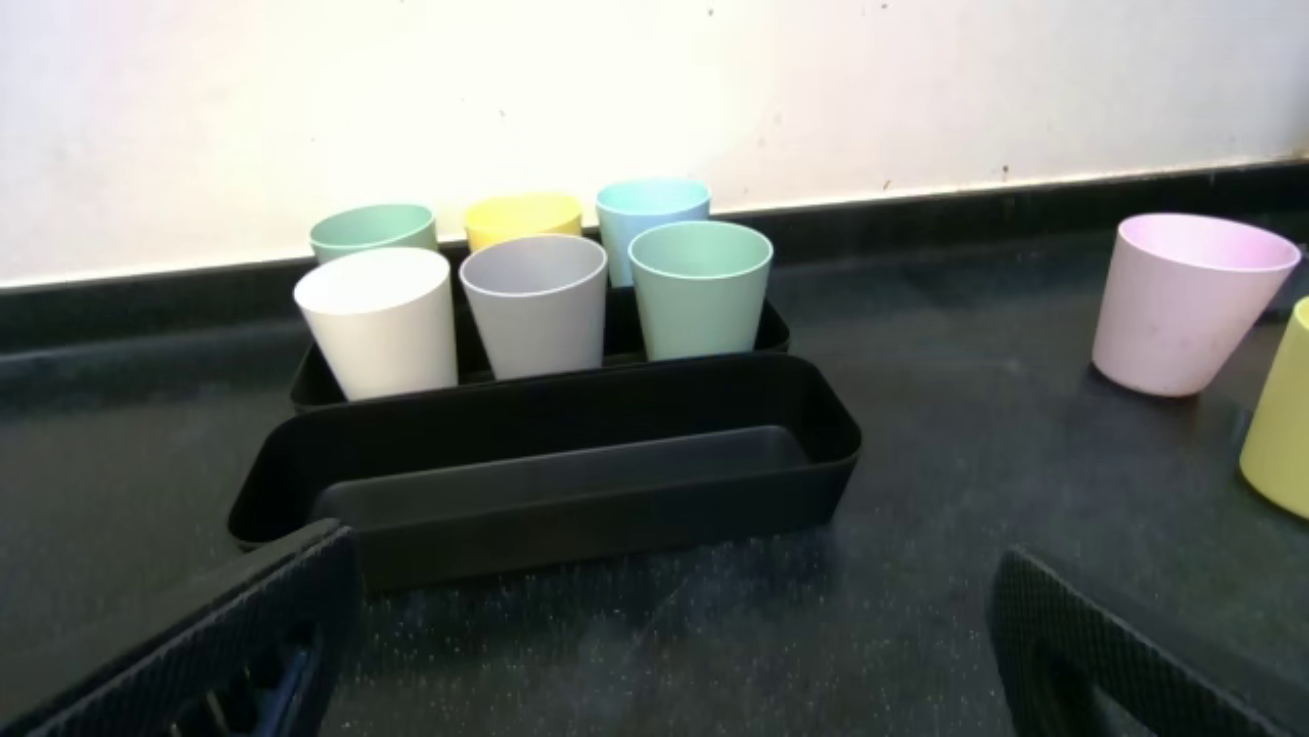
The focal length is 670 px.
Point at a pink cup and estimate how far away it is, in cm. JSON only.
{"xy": [1185, 301], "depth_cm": 33.2}
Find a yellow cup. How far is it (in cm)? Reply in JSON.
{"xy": [1283, 410], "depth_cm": 29.0}
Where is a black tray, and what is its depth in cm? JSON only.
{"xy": [545, 475], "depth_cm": 33.5}
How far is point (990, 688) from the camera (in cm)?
23.1
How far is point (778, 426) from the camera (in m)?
0.353
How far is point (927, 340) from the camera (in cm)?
42.4
